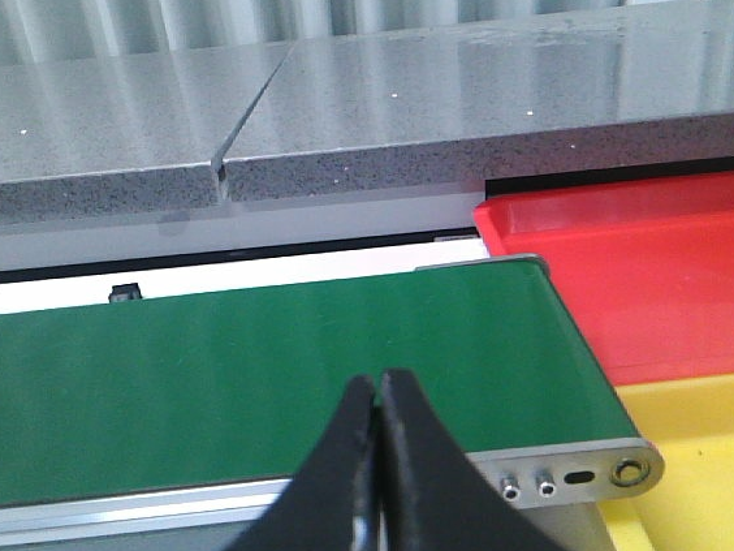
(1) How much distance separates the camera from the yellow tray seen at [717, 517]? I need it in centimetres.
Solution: 29.4 centimetres
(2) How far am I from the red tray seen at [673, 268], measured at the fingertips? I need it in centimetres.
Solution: 43.3 centimetres
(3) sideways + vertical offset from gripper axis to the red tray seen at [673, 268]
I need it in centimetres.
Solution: right 22.1 centimetres, down 11.5 centimetres
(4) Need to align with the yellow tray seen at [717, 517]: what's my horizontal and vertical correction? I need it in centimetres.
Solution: right 15.2 centimetres, down 14.7 centimetres
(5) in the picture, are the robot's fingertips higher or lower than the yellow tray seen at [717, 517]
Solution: higher
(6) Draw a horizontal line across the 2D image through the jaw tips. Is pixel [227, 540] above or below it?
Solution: below
